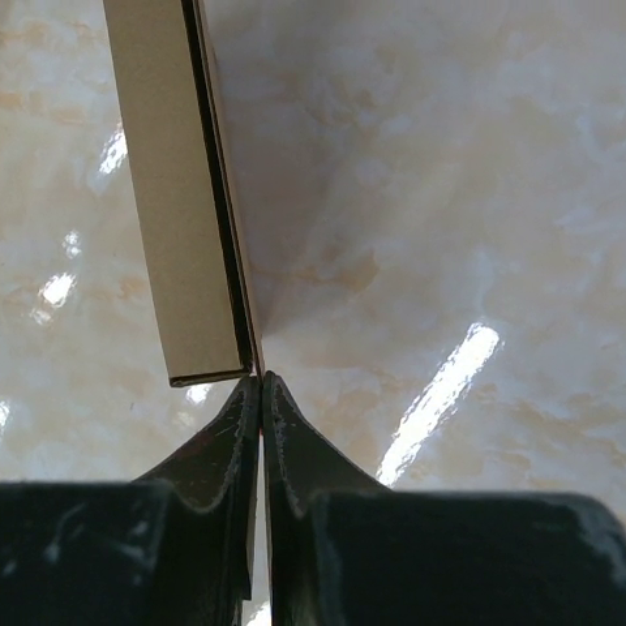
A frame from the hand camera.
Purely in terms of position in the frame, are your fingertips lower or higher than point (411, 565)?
higher
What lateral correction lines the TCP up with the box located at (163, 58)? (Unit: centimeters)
2.9 cm to the left
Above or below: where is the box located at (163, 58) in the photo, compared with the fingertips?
above
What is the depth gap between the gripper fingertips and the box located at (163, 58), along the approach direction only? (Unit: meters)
0.077 m
